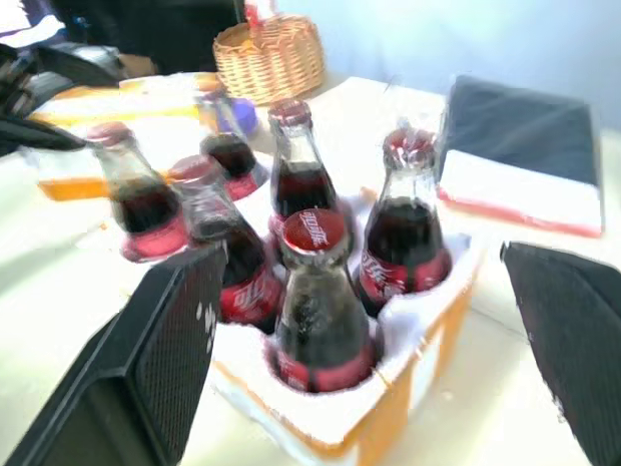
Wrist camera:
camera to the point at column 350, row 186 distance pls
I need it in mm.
Close to 305 millimetres.
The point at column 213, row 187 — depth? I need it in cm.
21.2 centimetres from the camera.
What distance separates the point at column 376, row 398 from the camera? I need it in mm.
Somewhere near 184 millimetres.
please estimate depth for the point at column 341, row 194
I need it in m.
The point at column 341, row 194 sits about 0.298 metres away.
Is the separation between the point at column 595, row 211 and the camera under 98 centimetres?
Yep
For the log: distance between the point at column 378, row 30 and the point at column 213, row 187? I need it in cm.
The distance is about 76.9 centimetres.
